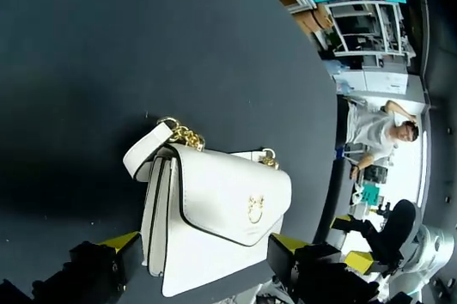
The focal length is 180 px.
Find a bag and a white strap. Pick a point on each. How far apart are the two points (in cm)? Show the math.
Bag: pixel (216, 204), depth ≈ 16.2 cm
White strap: pixel (141, 153), depth ≈ 14.5 cm
Offset in the image plane ≈ 7.8 cm
Depth offset = 16.2 - 14.5 = 1.7 cm
Total distance = √(offset in the image plane² + depth offset²) = √(7.8² + 1.7²) = 8.0 cm
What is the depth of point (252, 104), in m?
0.257
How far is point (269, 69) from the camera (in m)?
0.272
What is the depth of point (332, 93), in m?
0.552
